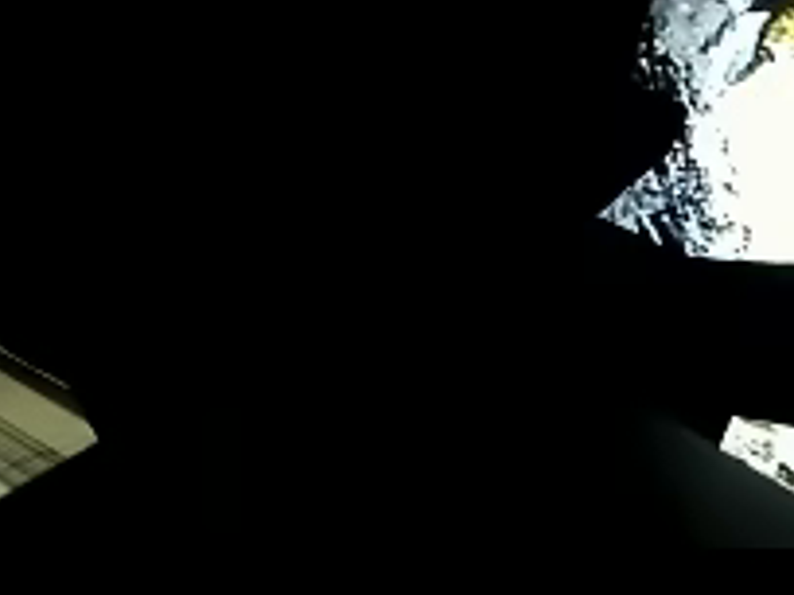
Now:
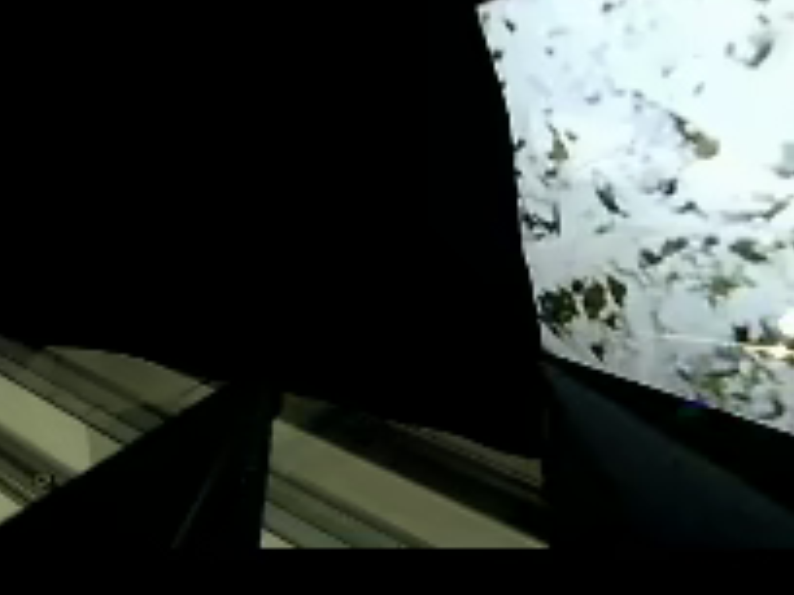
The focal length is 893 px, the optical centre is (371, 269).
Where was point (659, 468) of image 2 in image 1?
on the gripper
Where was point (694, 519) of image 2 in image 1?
on the gripper
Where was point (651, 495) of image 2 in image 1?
on the gripper
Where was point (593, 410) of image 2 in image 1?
on the gripper
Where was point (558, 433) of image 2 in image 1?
on the gripper
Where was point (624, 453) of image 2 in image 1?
on the gripper
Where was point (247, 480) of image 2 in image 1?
on the gripper
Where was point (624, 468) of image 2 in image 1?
on the gripper
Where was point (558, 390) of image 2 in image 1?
on the gripper
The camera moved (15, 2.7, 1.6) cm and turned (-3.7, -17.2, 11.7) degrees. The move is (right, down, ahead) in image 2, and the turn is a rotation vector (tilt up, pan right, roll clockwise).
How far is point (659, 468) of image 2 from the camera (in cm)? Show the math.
Same point in image 1: it moves with the camera, so can't triangulate
Estimated depth ≈ 12.0 cm
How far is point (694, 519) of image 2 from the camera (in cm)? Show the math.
Same point in image 1: it moves with the camera, so can't triangulate
Estimated depth ≈ 10.6 cm
